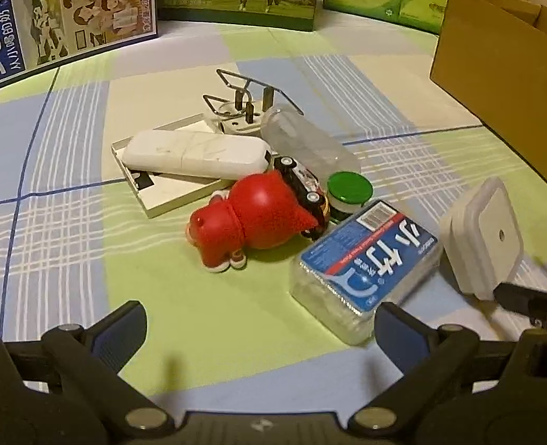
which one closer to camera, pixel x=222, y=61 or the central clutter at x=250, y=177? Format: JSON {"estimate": "central clutter at x=250, y=177"}
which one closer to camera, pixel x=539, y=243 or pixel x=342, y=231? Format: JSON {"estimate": "pixel x=342, y=231"}
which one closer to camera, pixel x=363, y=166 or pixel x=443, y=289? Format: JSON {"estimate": "pixel x=443, y=289"}
